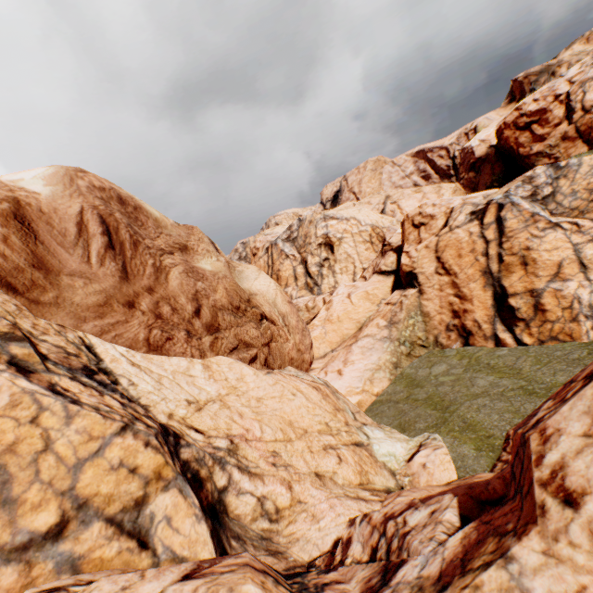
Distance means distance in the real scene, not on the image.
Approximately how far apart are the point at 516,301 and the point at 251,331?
12.4 meters

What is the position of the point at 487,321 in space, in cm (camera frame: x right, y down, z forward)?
(962, 128, 1491)

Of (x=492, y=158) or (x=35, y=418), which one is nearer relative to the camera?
(x=35, y=418)

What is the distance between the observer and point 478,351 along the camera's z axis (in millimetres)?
14773

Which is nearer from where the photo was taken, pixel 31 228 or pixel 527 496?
pixel 527 496

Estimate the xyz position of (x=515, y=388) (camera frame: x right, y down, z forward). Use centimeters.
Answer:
(794, 334, 1074)

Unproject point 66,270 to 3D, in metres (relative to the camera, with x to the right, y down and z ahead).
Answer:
(-6.48, -0.74, 8.34)

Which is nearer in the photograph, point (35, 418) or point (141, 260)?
point (35, 418)

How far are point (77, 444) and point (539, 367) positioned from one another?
14377 mm

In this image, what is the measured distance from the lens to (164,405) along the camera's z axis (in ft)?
25.0

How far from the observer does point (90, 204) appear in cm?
955

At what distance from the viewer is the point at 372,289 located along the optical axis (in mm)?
22391

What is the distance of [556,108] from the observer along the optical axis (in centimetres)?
4353

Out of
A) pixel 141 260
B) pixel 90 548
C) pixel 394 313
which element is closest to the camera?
pixel 90 548

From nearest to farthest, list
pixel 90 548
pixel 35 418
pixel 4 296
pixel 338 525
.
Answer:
1. pixel 90 548
2. pixel 35 418
3. pixel 338 525
4. pixel 4 296

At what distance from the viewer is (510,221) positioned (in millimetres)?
14758

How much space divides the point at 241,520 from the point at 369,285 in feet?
62.1

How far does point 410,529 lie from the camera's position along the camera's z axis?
3.25 meters

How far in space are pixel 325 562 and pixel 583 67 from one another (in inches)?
2606

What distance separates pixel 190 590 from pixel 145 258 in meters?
9.98

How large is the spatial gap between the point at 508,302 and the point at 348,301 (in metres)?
9.98

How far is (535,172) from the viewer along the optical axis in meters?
15.8

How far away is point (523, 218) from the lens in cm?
1437
